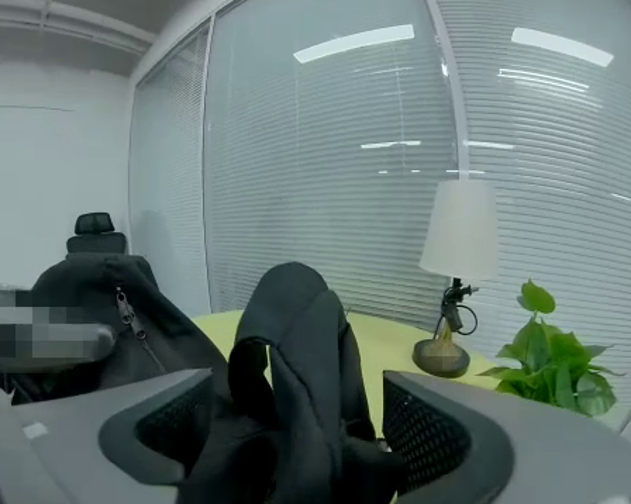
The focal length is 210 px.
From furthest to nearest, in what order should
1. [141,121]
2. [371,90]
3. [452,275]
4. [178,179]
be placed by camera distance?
[141,121]
[178,179]
[371,90]
[452,275]

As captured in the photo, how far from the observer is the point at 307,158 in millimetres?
739

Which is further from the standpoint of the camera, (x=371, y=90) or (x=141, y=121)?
(x=141, y=121)

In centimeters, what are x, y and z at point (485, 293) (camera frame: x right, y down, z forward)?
(50.7, 11.7, 54.5)

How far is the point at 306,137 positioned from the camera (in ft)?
2.396

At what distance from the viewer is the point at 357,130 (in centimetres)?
65.7

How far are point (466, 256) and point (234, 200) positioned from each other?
34.42 inches

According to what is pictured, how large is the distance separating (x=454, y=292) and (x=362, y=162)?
1.556 ft

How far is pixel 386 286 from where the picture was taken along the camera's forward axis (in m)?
0.681

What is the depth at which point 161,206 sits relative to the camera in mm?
1168

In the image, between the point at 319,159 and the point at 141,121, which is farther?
the point at 141,121

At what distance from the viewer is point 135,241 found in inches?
55.01

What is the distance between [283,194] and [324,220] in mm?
194

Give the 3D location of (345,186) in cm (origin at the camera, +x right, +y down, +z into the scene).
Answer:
(10.2, -21.8, 69.8)

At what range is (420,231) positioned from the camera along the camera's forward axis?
0.620 meters

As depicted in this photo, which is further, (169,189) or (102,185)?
(102,185)

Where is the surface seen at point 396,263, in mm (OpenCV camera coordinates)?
(257, 37, 660)

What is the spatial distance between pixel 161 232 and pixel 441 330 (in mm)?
1542

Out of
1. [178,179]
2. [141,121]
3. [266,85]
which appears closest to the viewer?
[266,85]

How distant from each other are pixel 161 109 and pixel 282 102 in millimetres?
1057

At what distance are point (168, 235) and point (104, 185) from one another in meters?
0.979

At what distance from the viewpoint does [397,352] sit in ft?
1.570

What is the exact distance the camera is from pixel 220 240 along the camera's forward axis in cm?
96.4
